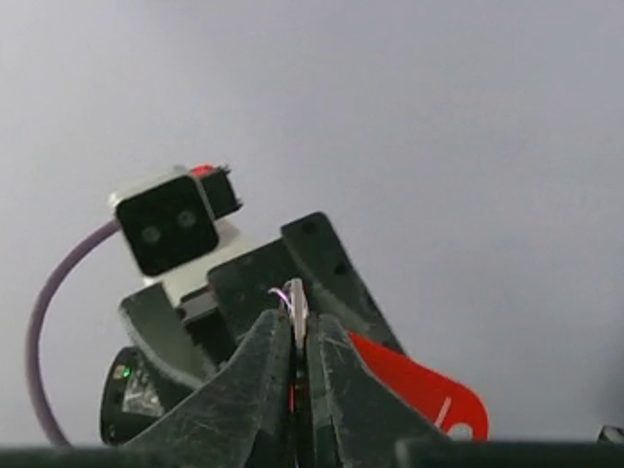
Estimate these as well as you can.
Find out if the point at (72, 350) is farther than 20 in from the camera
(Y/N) Y
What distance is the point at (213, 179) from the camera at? 13.4 in
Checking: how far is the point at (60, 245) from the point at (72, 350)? 4.9 in
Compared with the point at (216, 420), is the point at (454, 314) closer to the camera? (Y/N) N
